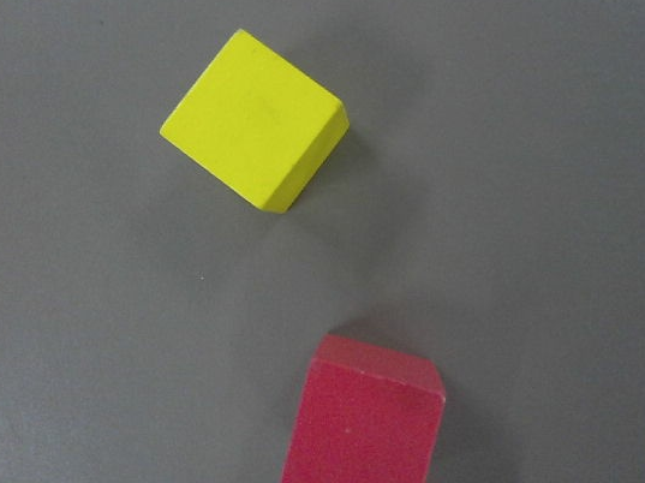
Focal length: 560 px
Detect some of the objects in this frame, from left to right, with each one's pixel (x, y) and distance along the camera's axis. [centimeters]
- yellow cube: [252, 119]; 21.0 cm
- red block: [369, 413]; 20.0 cm

